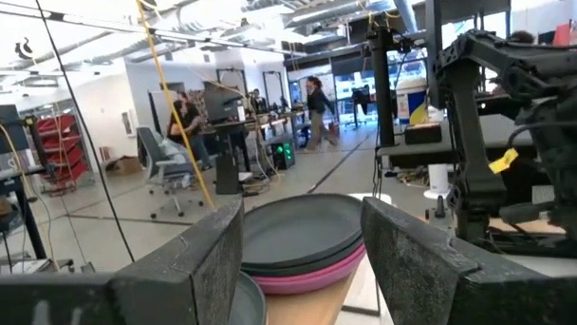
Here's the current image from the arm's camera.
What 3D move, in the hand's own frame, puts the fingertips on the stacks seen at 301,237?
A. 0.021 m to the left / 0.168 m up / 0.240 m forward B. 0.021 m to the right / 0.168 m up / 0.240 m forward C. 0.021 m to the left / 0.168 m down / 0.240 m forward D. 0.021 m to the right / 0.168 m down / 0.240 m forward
D.
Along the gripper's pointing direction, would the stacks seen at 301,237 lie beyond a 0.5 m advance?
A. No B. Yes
A.
